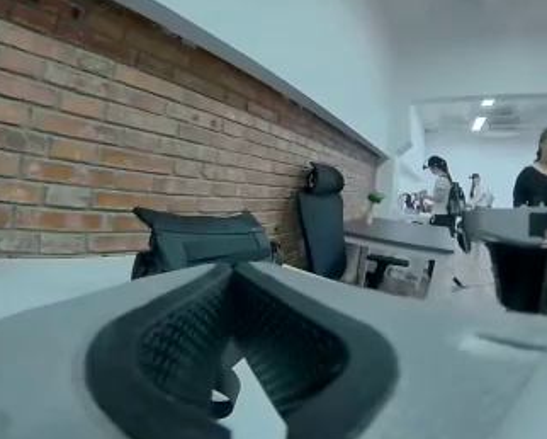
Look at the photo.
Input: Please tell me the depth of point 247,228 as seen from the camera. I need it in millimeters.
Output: 571 mm
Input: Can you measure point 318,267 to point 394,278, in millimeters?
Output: 2243 mm
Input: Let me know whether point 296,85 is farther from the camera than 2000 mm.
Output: No
